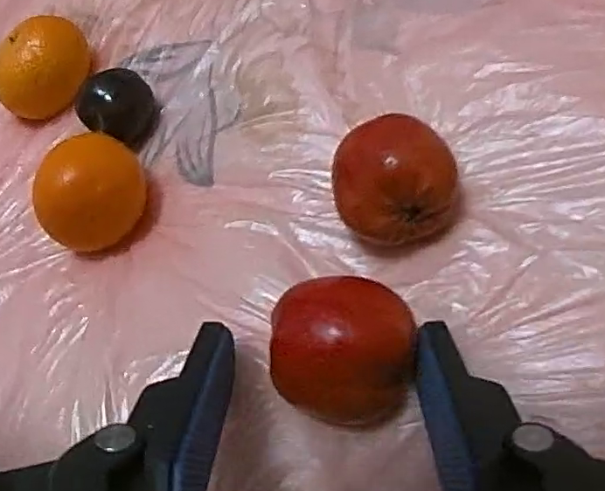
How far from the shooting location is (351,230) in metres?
0.135

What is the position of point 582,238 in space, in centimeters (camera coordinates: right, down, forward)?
(6.9, -0.1, 12.1)

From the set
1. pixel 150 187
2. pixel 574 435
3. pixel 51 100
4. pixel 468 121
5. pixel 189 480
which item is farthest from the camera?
pixel 51 100

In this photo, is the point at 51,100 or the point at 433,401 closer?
the point at 433,401

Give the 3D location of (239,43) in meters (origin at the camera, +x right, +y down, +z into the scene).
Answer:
(-0.023, -0.074, 0.187)

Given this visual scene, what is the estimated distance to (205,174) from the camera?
0.542 ft

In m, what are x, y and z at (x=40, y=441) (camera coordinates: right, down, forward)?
(-0.075, 0.058, 0.136)

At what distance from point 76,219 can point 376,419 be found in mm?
102

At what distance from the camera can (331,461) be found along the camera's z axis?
0.372 feet

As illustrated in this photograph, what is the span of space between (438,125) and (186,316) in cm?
8.8

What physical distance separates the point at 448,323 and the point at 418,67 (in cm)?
8.2

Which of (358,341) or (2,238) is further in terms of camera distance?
(2,238)

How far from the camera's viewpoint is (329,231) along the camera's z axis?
5.61 inches

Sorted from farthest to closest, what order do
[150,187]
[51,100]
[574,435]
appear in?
[51,100] > [150,187] > [574,435]

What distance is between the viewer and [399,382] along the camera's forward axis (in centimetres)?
11.1

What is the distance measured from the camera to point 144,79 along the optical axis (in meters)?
0.193

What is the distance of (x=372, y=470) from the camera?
0.361 ft

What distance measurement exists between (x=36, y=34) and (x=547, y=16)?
7.61 inches

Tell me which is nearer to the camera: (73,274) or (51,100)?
(73,274)

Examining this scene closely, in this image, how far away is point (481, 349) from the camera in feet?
0.382

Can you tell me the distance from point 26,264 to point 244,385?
93 millimetres

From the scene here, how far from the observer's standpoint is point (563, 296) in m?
0.116

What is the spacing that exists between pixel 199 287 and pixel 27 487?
3.21 inches
